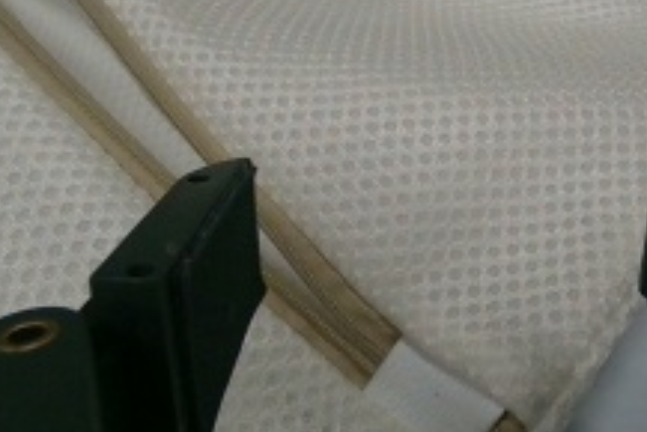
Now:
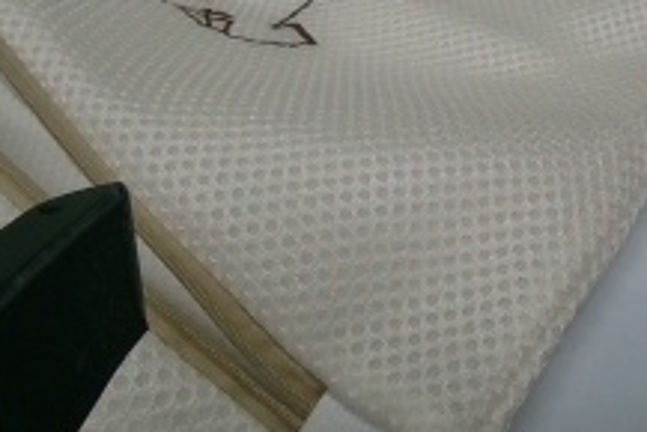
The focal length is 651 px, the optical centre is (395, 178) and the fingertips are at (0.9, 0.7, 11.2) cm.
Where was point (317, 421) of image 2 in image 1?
[391, 367]
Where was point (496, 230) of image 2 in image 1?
[582, 181]
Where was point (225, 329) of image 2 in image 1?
[299, 270]
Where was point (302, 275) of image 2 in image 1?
[379, 219]
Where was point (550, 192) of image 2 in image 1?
[640, 143]
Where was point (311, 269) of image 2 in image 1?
[389, 213]
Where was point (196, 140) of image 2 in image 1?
[271, 77]
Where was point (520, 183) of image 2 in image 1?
[608, 132]
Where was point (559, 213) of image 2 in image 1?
out of view
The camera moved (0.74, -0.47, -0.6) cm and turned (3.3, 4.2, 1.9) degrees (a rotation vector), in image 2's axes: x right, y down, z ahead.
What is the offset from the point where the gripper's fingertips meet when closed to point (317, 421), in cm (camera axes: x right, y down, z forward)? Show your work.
In image 1: (391, 367)
Lens distortion: small
With the camera's turn undone = (391, 367) rotated by (-3.3, -4.2, -1.9) degrees = (350, 410)
Parallax in x = 350 - 317 = 33 px
Pixels from centre = 350 - 395 = -45 px
Depth = (focal length · move right - pixels from centre · move ahead) / parallax = (651 · 0.74 - (-45) · (-0.6)) / 33 = (481.74 - 27) / 33 = 454.74 / 33 = 13.8 cm
Right of the camera = (x - centre x) · depth / focal length = (317 - 395) · 13.8 / 651 = -1.7 cm
Down from the camera = (y - centre y) · depth / focal length = (421 - 178) · 13.8 / 651 = 5.2 cm
From the fingertips = (right, down, depth) - fingertips = (-1.7, 5.2, 13.8) - (0.9, 0.7, 11.2) = (-2.6, 4.5, 2.6) cm
Would the fingertips close on that exact spot? no
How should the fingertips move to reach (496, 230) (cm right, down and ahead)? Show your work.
In image 1: (582, 181)
Lens distortion: small
With the camera's turn undone = (582, 181) rotated by (-3.3, -4.2, -1.9) degrees = (532, 213)
Parallax in x = 532 - 496 = 36 px
Pixels from centre = 532 - 395 = 137 px
Depth = (focal length · move right - pixels from centre · move ahead) / parallax = (651 · 0.74 - 137 · (-0.6)) / 36 = (481.74 - (-82.2)) / 36 = 563.94 / 36 = 15.7 cm
Right of the camera = (x - centre x) · depth / focal length = (496 - 395) · 15.7 / 651 = 2.4 cm
Down from the camera = (y - centre y) · depth / focal length = (230 - 178) · 15.7 / 651 = 1.3 cm
From the fingertips = (right, down, depth) - fingertips = (2.4, 1.3, 15.7) - (0.9, 0.7, 11.2) = (1.5, 0.6, 4.5) cm
Would the fingertips close on that exact spot? no
